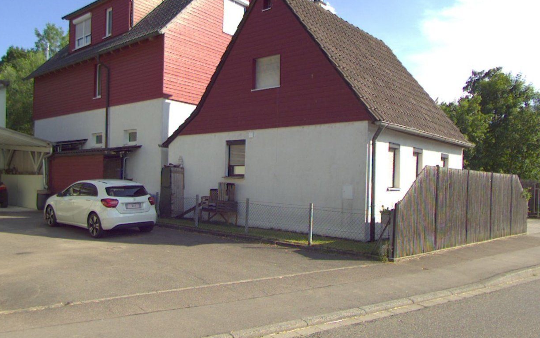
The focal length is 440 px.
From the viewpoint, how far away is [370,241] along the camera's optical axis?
10723mm

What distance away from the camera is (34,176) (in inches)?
706

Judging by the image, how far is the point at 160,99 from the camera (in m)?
15.5

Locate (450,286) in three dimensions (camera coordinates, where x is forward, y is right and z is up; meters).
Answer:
(7.69, 2.98, -1.90)

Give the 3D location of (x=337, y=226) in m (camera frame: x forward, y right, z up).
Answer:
(11.02, 1.63, -1.36)

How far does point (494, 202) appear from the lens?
1362 cm

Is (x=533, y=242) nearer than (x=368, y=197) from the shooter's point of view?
No

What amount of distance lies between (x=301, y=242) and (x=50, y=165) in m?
12.4

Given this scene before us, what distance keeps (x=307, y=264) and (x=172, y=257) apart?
2946 mm

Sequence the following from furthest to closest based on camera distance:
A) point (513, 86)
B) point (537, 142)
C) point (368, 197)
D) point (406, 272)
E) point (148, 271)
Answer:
point (513, 86)
point (537, 142)
point (368, 197)
point (406, 272)
point (148, 271)

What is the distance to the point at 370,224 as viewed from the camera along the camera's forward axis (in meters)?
10.8

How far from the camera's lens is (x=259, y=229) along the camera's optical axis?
12440 millimetres

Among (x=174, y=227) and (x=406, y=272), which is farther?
(x=174, y=227)

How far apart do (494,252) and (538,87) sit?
35.5m

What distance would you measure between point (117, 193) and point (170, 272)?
425cm

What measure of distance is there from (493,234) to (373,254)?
5871 mm

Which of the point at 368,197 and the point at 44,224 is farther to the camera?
the point at 44,224

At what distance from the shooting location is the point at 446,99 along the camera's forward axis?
43.3m

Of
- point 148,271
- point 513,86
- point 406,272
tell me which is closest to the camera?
point 148,271

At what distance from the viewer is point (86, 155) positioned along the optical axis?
15.8 metres

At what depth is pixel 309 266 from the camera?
857cm

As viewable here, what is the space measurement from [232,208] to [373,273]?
554 centimetres

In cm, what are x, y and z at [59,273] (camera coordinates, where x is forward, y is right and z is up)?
(729, -375, -179)
